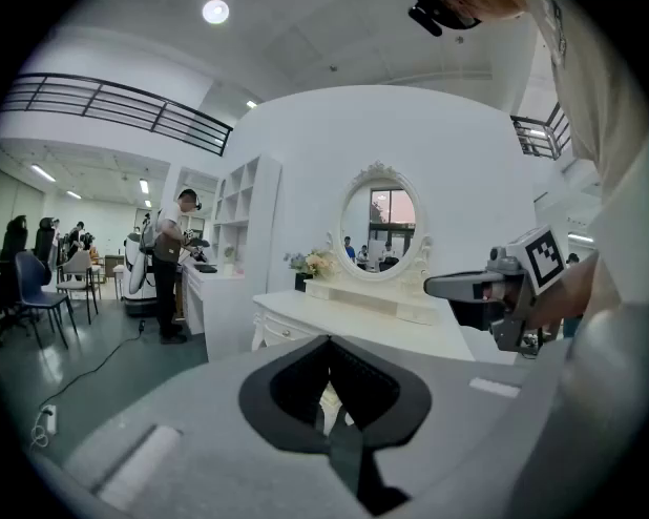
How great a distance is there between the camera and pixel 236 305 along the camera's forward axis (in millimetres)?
1289

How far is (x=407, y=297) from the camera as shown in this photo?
765 mm

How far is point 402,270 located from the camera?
0.805 m

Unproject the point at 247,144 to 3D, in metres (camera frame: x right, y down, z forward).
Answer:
(-1.289, -1.902, 2.138)

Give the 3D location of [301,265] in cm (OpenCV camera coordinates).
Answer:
(-16.8, 4.3, 116.7)

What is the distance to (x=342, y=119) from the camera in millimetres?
1081

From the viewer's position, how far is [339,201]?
1.043 m

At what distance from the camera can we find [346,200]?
1019 mm

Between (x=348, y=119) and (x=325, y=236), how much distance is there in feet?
3.365

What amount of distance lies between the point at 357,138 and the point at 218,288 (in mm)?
1602

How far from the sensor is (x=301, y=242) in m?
1.270

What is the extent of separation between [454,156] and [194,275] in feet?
6.834

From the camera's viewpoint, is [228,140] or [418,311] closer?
[418,311]

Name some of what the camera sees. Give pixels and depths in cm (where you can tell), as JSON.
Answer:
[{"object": "oval mirror", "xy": [378, 226]}, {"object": "drawer", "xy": [289, 332], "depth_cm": 69.3}]

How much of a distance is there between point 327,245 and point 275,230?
2.155 ft

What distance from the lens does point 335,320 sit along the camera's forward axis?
655mm

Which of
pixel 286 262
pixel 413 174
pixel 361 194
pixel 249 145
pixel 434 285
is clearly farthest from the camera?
pixel 249 145

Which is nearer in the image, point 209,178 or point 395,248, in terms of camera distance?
point 395,248
